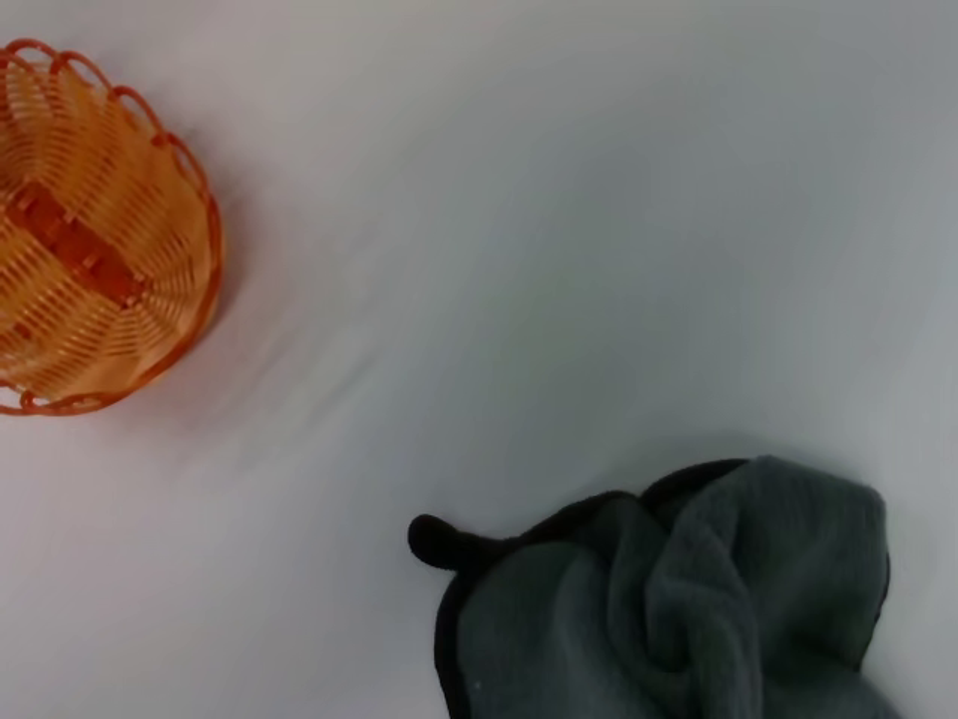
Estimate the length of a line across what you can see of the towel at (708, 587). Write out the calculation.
True size ≈ 14.3 cm
Edge pixels: (449, 587), (886, 587)
Apparent size = 886 - 449 = 437 px
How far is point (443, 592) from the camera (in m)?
0.329
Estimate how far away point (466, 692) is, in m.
0.310
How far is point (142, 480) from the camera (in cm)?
33.5
